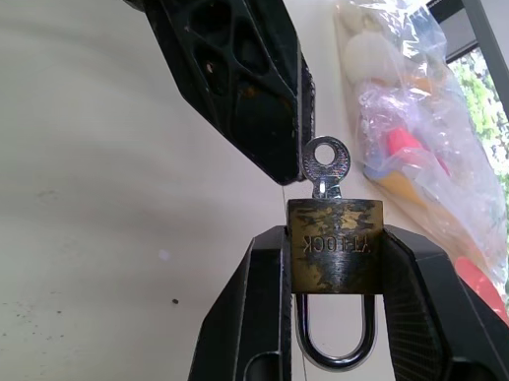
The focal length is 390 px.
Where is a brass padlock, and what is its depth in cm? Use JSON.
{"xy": [335, 232], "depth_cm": 9.4}
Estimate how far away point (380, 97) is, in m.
0.442
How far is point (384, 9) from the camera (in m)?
0.459
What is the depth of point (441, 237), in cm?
42.4
